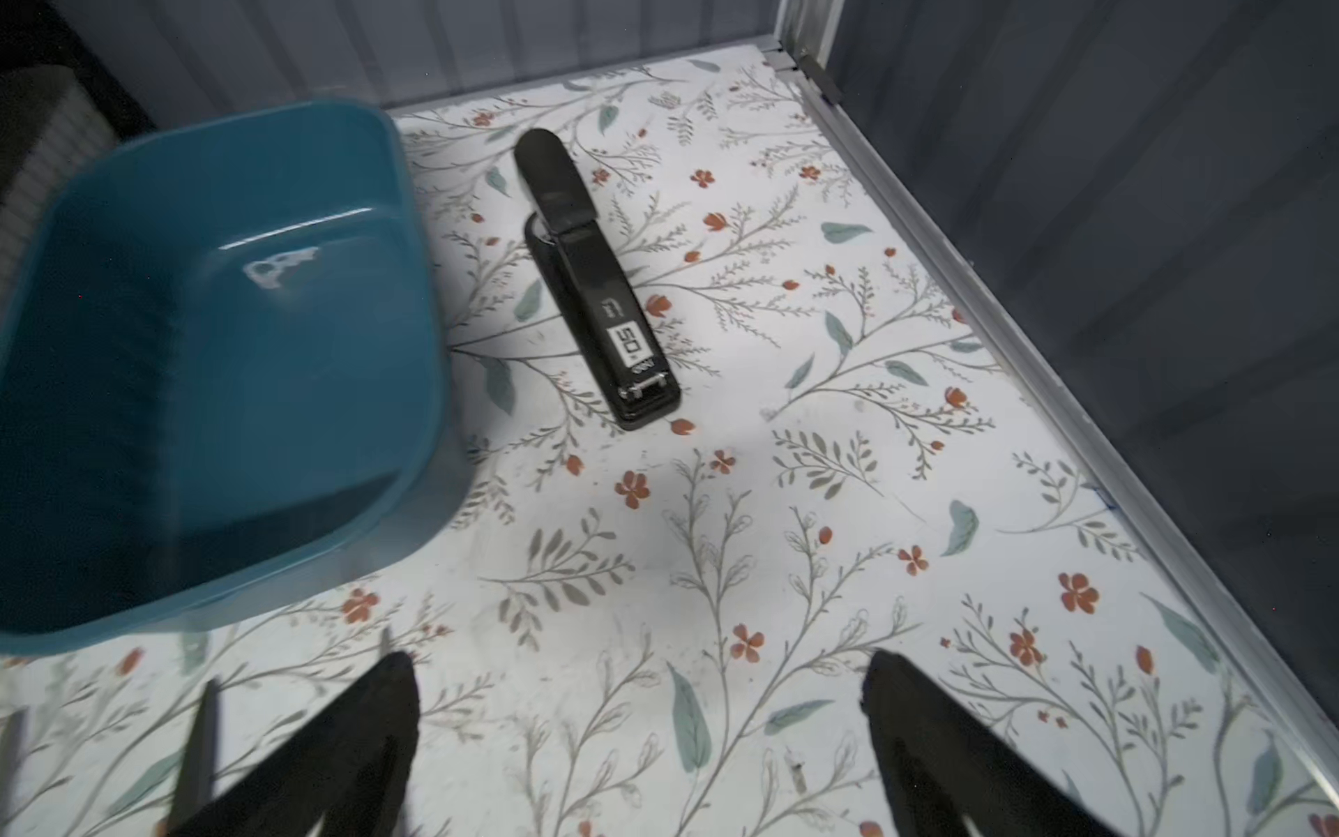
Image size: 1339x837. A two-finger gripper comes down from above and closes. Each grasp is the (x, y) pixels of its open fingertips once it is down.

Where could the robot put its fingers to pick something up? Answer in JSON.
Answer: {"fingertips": [[547, 299], [630, 266]]}

